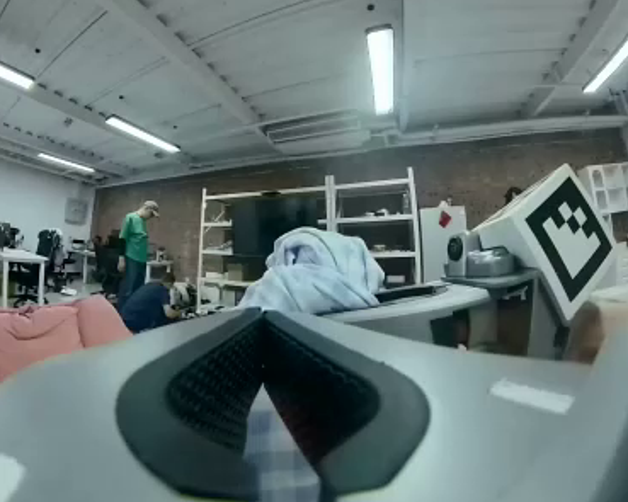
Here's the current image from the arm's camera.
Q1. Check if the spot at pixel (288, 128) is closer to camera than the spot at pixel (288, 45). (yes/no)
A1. No.

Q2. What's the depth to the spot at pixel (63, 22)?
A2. Around 0.97 m.

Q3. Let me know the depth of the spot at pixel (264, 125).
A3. Around 3.31 m.

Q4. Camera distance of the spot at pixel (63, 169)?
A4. Around 3.54 m.

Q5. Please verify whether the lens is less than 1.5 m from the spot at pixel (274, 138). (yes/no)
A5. No.

